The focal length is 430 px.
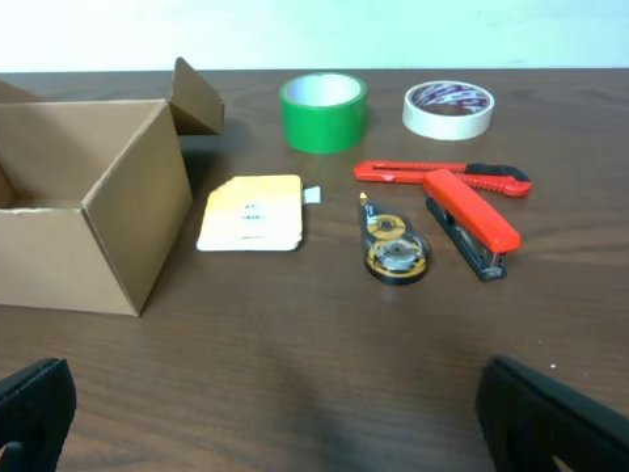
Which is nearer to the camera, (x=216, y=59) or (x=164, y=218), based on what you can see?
(x=164, y=218)

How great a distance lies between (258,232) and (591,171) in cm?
30.2

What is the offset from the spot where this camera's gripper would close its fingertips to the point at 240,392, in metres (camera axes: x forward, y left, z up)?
(0.153, 0.034, -0.058)

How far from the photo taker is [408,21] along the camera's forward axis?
0.548 meters

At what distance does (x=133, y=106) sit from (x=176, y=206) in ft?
0.281

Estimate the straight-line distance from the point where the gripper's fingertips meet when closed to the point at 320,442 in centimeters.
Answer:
15.3

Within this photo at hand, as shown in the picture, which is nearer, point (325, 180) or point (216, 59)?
point (325, 180)

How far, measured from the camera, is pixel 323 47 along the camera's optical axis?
58.3 cm

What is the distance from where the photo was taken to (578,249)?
0.329 m

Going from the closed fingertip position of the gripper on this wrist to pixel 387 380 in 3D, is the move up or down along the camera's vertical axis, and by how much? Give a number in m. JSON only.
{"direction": "down", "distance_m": 0.050}

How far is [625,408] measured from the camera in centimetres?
24.1

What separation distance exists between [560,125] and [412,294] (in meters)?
0.291

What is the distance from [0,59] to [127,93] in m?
0.293

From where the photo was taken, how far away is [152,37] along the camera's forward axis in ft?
1.972

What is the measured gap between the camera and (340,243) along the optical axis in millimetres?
339

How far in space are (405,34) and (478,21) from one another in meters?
0.087

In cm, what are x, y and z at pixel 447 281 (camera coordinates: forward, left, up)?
(30.8, -9.2, -3.2)

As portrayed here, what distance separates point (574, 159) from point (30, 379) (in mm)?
458

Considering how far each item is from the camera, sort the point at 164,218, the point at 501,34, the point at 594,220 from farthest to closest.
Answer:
the point at 501,34, the point at 594,220, the point at 164,218

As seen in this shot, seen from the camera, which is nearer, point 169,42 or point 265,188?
point 265,188

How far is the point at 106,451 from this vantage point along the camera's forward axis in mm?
221

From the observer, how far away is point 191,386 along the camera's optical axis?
25.0 cm

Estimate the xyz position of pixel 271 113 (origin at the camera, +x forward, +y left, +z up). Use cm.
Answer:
(51.0, 5.2, 14.8)

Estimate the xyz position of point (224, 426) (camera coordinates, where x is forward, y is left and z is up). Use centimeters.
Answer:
(23.2, 5.0, -10.6)

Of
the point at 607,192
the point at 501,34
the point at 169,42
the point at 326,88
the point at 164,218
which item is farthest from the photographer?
the point at 169,42

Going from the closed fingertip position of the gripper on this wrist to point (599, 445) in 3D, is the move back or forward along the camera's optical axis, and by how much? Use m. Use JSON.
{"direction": "back", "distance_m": 0.029}

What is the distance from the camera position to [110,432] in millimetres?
230
